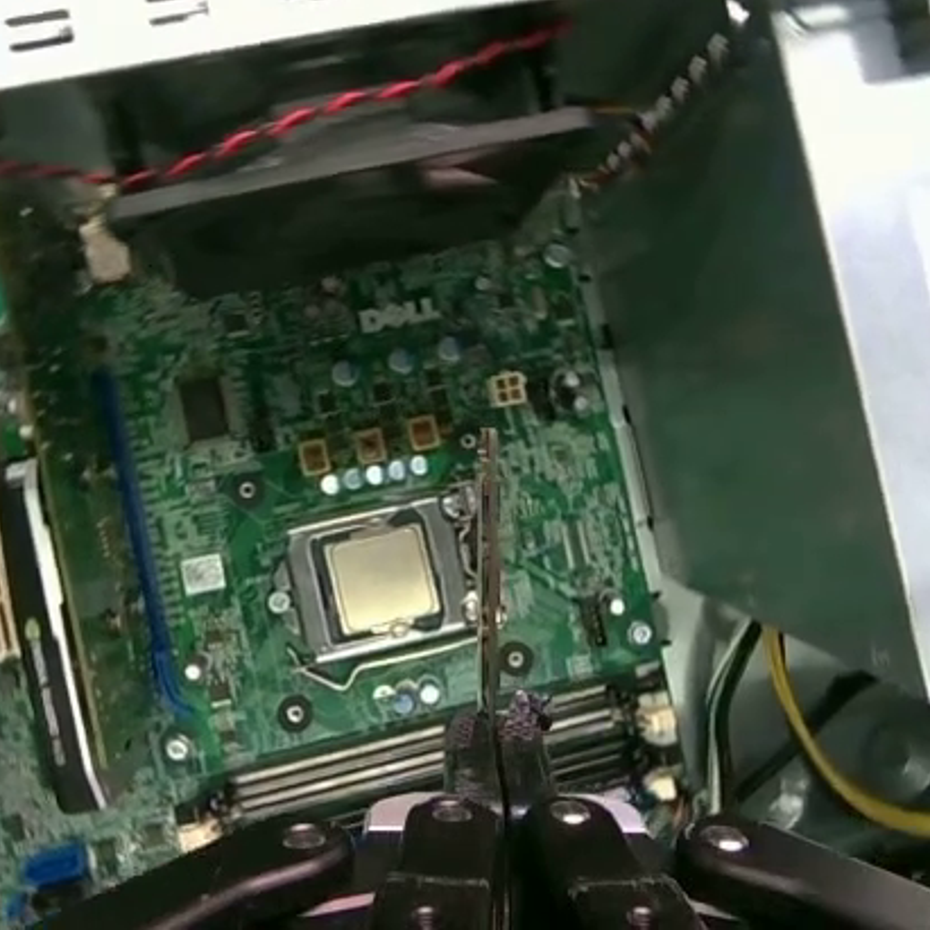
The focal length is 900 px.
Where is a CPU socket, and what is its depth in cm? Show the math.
Position in the image: (379, 578)
Endpoints: (295, 598), (461, 564)
Apparent size = √((461 - 295)² + (598 - 564)²) = 169 px
Actual size ≈ 5.5 cm
Distance = focal length × actual size / apparent size = 900 × 5.5 / 169 = 29.3 cm
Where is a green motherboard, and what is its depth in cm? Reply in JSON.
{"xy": [252, 494], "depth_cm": 29.5}
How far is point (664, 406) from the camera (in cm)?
27.9
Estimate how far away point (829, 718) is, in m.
0.319
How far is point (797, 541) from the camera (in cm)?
20.7
